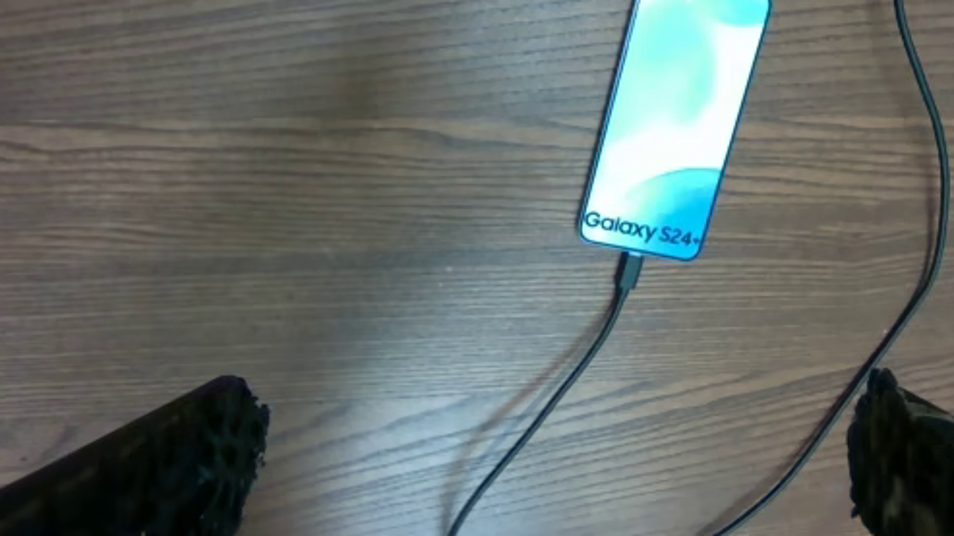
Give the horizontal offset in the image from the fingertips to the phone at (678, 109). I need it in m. right by 0.063 m
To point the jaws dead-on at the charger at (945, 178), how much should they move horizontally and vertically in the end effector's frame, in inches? right by 9.2 in, then down by 3.5 in
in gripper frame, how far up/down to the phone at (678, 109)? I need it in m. down by 0.041 m
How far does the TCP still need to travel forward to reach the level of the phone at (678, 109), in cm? about 26.3 cm
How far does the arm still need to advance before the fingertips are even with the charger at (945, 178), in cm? about 27.7 cm
